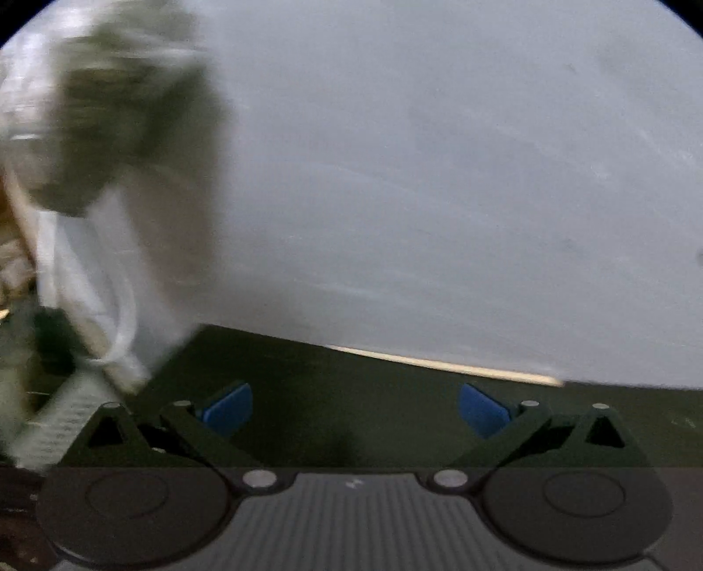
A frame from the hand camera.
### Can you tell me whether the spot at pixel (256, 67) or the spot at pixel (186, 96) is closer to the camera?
The spot at pixel (256, 67)

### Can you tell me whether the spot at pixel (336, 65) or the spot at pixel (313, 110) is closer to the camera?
The spot at pixel (336, 65)

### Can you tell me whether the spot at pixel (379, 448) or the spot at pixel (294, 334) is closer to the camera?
The spot at pixel (379, 448)

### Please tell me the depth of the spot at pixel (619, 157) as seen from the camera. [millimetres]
139 millimetres

